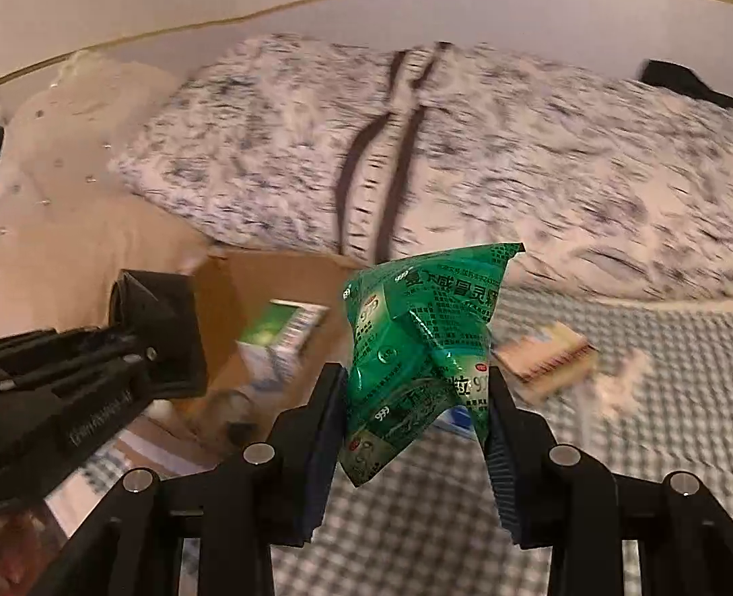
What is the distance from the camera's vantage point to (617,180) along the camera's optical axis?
0.528 meters

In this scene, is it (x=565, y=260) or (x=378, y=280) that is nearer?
(x=378, y=280)

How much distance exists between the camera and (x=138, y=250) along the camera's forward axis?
0.718m

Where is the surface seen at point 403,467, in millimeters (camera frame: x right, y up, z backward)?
(33, -165, -381)

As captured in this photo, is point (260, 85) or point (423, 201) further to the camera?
point (260, 85)

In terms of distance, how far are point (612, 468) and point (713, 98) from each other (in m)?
0.967

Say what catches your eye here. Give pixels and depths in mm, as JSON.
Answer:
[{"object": "crumpled green packet", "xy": [426, 342], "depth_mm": 104}]

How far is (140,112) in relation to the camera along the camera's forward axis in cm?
115.2

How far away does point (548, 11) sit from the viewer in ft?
3.055

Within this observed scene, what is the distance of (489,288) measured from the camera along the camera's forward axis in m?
0.110

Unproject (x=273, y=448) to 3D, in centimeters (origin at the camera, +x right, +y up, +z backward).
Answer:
(-1.9, -3.0, -7.8)

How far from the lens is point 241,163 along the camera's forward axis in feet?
2.566

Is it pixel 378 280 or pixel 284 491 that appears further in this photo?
pixel 378 280

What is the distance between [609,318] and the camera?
502mm

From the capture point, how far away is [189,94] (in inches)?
36.57

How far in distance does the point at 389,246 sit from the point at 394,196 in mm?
83

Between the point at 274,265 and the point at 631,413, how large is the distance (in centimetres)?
44.6

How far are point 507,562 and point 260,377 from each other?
1.083 ft
